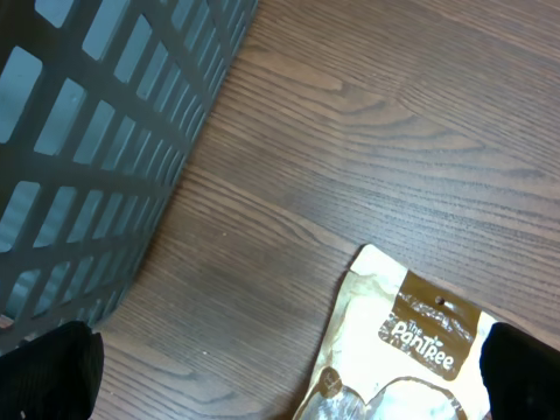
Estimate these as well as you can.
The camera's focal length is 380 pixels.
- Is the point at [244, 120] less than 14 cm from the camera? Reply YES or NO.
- NO
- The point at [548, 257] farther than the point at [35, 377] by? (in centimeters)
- 24.6 cm
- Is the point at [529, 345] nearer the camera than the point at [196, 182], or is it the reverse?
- The point at [529, 345]
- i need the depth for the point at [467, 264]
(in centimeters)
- 32.1 cm
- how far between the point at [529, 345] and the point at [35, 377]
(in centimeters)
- 9.9 cm
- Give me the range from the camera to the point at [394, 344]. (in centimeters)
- 30.2 cm
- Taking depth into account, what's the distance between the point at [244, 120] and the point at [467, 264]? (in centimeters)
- 22.9 cm
